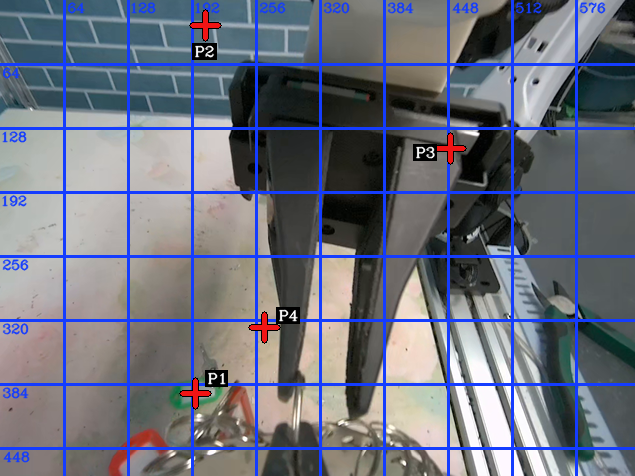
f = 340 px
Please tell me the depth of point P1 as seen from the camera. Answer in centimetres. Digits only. 31
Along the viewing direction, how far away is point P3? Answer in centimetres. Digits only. 11
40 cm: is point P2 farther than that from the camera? yes
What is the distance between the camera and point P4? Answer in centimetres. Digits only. 36
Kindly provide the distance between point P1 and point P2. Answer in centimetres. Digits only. 55
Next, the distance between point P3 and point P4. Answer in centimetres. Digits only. 29
